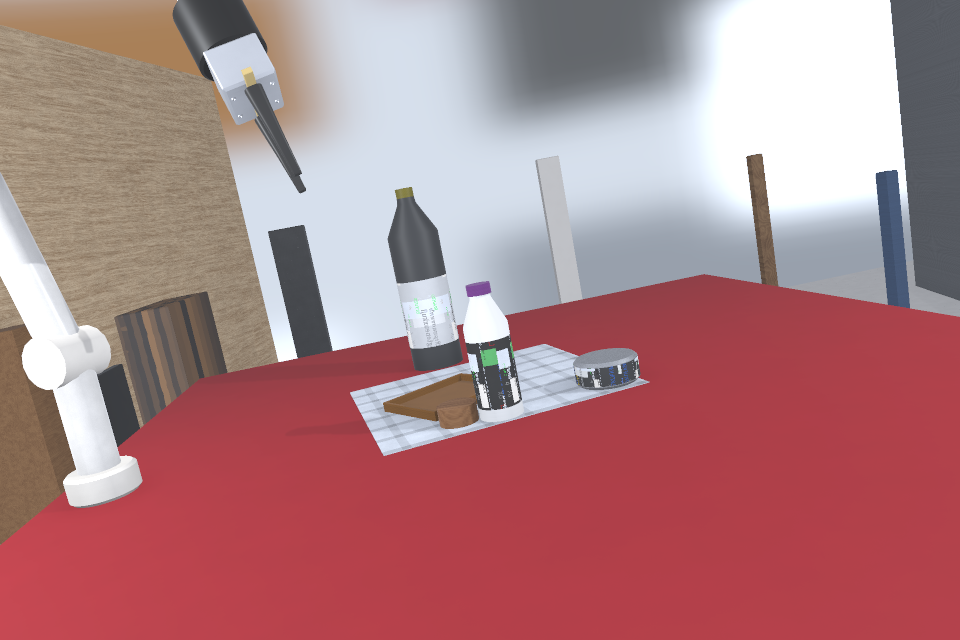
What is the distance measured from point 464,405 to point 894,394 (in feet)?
1.522

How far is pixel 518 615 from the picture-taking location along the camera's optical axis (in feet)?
1.496

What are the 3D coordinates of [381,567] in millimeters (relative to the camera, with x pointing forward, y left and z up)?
(554, 77, -193)

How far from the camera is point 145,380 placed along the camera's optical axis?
264.1cm

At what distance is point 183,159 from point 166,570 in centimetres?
504.1

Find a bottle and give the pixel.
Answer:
[423,286]

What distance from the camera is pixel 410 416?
955 millimetres

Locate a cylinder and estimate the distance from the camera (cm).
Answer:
(457, 413), 86.3 cm

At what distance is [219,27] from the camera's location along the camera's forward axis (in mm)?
705

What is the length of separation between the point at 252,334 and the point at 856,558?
18.401 feet

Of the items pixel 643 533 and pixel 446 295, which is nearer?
pixel 643 533

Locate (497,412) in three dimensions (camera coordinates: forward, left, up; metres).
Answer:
(0.860, -0.021, -0.112)

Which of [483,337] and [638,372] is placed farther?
[638,372]

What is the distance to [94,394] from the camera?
2.768ft

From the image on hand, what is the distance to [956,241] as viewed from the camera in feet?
14.252

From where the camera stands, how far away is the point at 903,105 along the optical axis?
478.7cm

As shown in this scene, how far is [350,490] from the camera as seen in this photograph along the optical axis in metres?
0.730

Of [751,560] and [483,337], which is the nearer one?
[751,560]

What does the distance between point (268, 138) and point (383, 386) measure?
0.516 m
